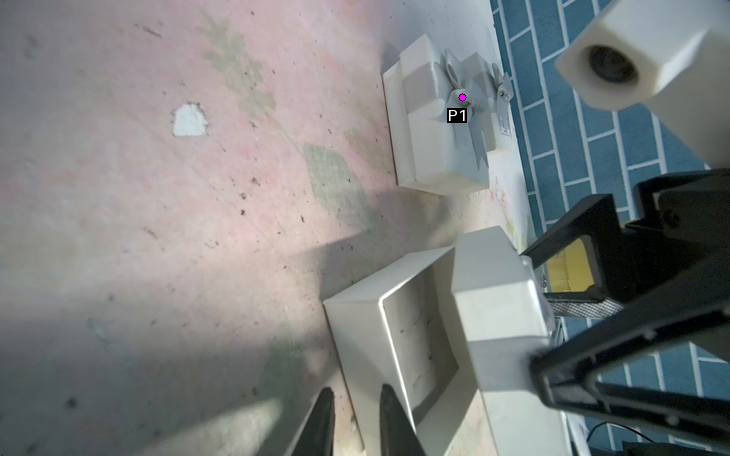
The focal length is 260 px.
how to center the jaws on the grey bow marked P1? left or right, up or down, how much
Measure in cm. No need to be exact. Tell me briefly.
Just 6 centimetres to the right and 9 centimetres up.
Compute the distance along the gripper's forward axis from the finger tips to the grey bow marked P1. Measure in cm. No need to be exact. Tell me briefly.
Roughly 11 centimetres.
